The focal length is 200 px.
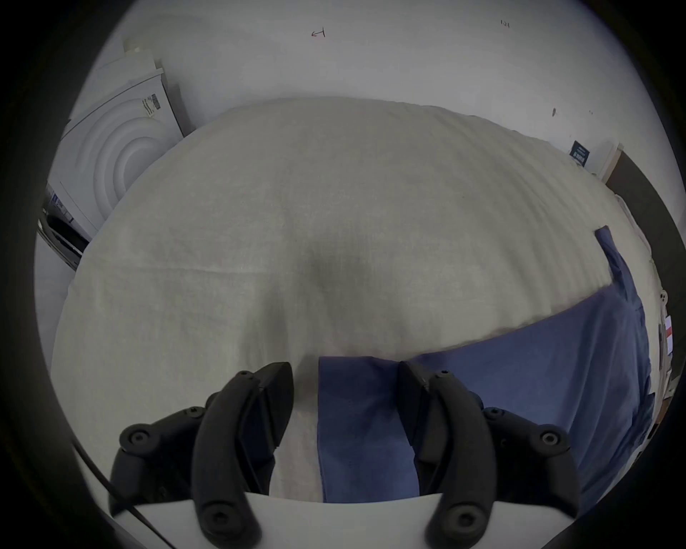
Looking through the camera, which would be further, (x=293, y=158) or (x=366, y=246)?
(x=293, y=158)

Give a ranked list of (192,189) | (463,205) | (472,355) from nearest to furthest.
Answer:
(472,355)
(463,205)
(192,189)

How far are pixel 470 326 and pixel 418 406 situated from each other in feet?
0.241

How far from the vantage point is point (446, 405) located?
61 mm

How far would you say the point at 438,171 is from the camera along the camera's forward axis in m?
0.218

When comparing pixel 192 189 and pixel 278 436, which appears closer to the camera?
pixel 278 436

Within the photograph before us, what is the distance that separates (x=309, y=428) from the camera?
0.099 metres

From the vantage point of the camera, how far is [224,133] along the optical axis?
1.144 ft

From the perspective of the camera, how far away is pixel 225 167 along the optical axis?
245 mm

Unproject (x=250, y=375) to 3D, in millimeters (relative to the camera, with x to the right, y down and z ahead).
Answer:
(-45, 49, 84)

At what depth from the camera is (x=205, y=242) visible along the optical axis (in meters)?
0.169

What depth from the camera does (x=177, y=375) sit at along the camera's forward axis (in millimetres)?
109

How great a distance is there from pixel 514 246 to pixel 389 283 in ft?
0.480

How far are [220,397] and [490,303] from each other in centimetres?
17.8

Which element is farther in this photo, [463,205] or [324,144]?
[324,144]

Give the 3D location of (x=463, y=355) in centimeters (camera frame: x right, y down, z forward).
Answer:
(8.5, 5.7, 12.1)

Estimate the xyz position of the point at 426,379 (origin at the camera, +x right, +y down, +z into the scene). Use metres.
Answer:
(0.041, 0.052, 0.087)

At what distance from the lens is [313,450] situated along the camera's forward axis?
0.092 metres

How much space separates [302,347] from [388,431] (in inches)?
3.04

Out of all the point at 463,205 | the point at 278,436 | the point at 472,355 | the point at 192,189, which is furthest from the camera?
the point at 192,189

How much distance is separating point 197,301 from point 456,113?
774 mm

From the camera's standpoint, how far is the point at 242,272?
0.494ft

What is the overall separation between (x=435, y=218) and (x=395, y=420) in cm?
16.9
